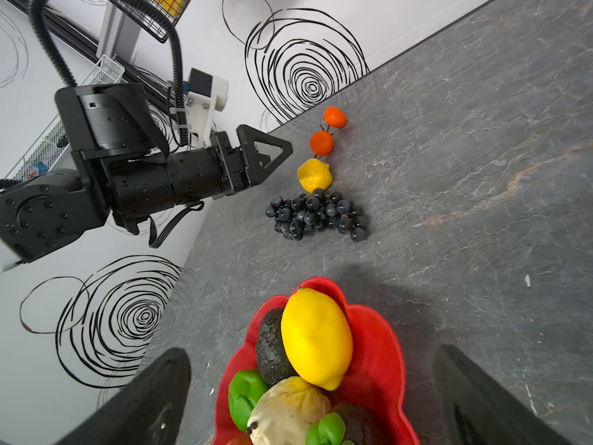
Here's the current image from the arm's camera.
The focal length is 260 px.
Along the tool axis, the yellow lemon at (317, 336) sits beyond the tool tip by 104 millimeters.
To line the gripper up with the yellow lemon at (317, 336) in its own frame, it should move 4 millimeters right and 116 millimeters down.
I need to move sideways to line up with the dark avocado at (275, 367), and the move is 38 millimeters left.
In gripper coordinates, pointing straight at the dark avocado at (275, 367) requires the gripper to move down.
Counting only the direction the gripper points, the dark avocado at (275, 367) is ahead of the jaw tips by 113 millimeters.
